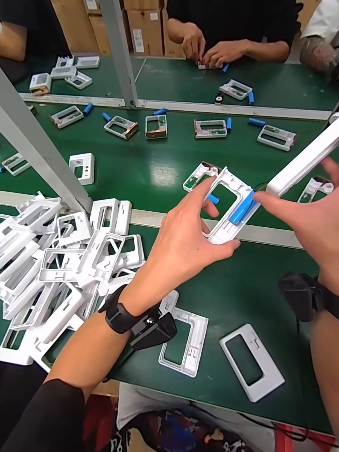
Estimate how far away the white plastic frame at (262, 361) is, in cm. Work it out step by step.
Edges: (232, 331), (269, 393)
Actual size ≈ 12.2 cm
Size in the image = √((269 − 232)² + (393 − 331)²) = 72 px
Focal length ≈ 200 px
Distance = focal length × actual size ÷ size in the image = 200 × 12.2 ÷ 72 = 33.9 cm
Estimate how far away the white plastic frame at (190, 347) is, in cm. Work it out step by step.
Edges: (195, 314), (176, 371)
Actual size ≈ 10.8 cm
Size in the image = √((195 − 176)² + (371 − 314)²) = 60 px
Distance = focal length × actual size ÷ size in the image = 200 × 10.8 ÷ 60 = 36.0 cm
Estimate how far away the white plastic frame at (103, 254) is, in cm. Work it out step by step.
Edges: (104, 232), (82, 286)
Actual size ≈ 11.4 cm
Size in the image = √((104 − 82)² + (286 − 232)²) = 58 px
Distance = focal length × actual size ÷ size in the image = 200 × 11.4 ÷ 58 = 39.3 cm
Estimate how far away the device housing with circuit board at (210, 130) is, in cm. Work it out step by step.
Edges: (194, 129), (226, 128)
Actual size ≈ 10.1 cm
Size in the image = √((226 − 194)² + (129 − 128)²) = 32 px
Distance = focal length × actual size ÷ size in the image = 200 × 10.1 ÷ 32 = 63.1 cm
